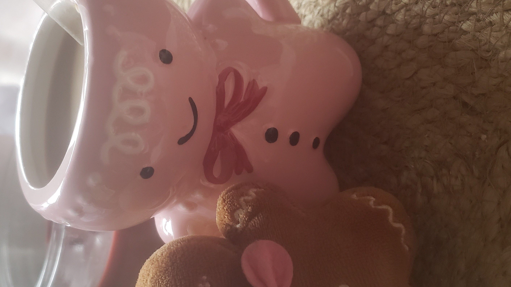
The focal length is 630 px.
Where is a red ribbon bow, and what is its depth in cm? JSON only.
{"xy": [225, 125], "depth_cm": 28.9}
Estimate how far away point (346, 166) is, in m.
0.355
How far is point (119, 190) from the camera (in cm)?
26.2
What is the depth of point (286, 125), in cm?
30.3
